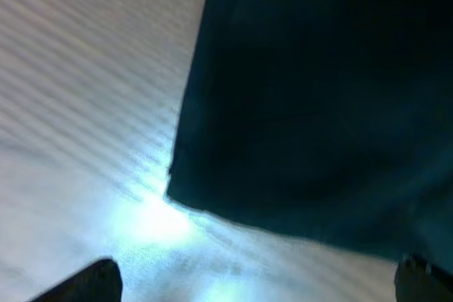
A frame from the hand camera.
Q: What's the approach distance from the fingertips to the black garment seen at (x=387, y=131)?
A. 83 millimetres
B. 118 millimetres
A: A
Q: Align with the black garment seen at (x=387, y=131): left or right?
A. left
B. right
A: B
